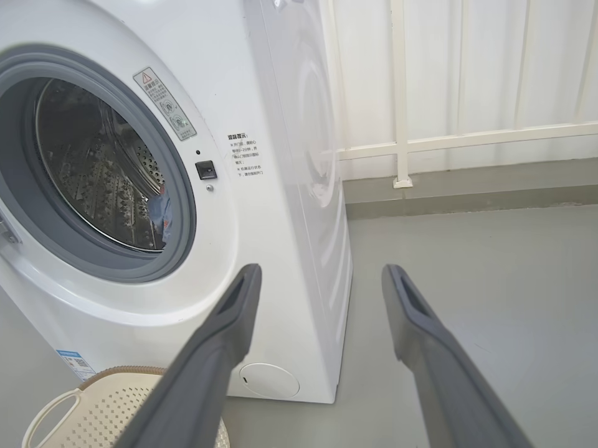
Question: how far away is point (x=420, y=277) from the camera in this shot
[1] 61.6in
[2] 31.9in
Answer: 2

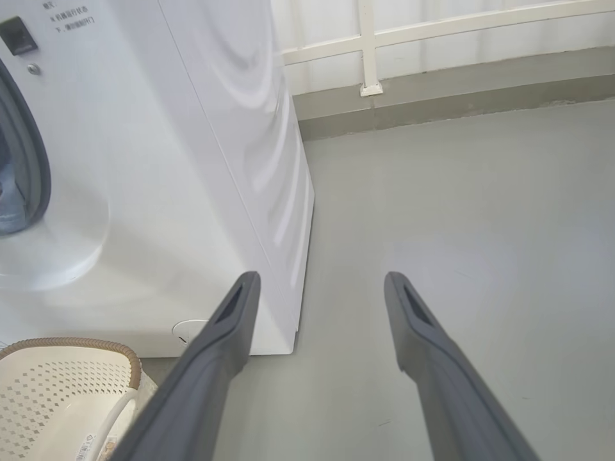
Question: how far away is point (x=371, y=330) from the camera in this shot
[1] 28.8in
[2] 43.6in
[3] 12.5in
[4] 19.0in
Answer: 4

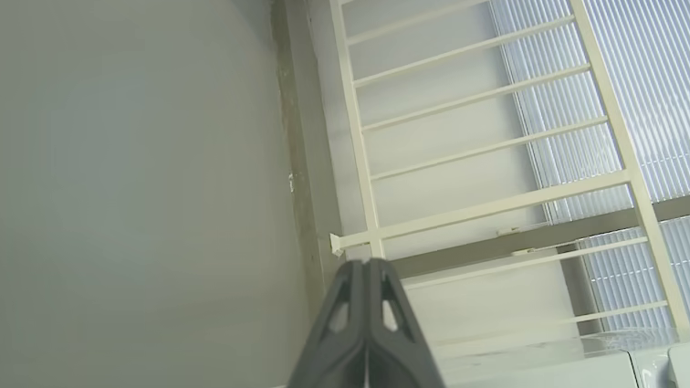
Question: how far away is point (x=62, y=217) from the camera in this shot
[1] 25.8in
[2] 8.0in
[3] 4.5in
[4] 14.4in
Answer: 1

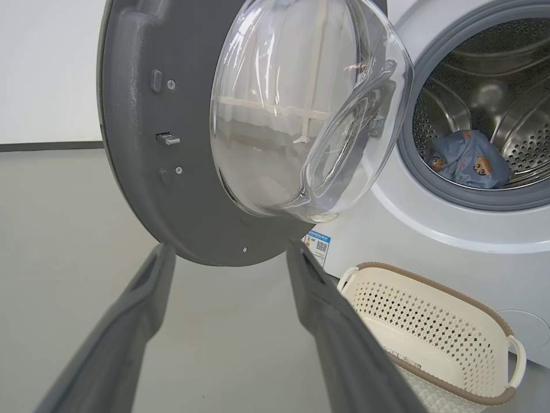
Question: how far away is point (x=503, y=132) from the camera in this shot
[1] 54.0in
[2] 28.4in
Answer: 2

